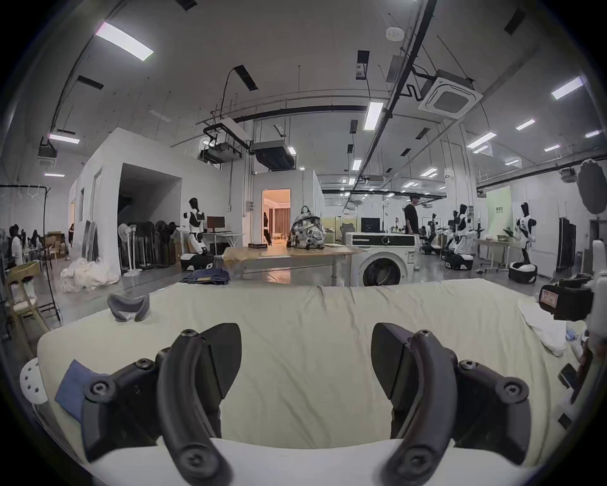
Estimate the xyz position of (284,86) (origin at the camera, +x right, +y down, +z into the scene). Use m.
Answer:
(-0.581, -4.625, 3.964)

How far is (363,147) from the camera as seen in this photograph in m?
7.71

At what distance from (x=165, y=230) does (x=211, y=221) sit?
163.4 centimetres

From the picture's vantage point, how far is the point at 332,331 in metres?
0.52

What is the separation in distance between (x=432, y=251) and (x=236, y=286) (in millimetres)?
7056

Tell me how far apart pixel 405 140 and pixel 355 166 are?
3.04 metres

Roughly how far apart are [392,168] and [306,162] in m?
4.41

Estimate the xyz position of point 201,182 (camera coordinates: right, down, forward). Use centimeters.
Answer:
(-321.5, -192.0, 489.9)

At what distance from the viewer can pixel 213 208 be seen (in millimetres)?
5520

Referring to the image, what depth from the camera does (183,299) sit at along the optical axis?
2.152 ft

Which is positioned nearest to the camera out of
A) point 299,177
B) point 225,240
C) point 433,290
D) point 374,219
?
point 433,290

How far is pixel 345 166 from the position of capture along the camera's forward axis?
27.141 feet

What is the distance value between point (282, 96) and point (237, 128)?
6.451ft

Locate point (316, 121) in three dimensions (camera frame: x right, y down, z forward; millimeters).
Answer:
(497, -4828, 6102)

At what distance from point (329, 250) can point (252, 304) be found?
73.3 centimetres

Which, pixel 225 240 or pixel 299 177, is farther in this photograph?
pixel 299 177

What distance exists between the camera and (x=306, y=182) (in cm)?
643.2

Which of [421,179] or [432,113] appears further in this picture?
[421,179]

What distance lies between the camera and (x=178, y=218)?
415.8cm

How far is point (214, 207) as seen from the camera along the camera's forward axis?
18.208ft

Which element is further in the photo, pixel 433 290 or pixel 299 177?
pixel 299 177

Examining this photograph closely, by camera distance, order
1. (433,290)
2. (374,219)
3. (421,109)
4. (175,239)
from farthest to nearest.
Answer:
(374,219), (175,239), (421,109), (433,290)

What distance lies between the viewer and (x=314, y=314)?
64.9 centimetres
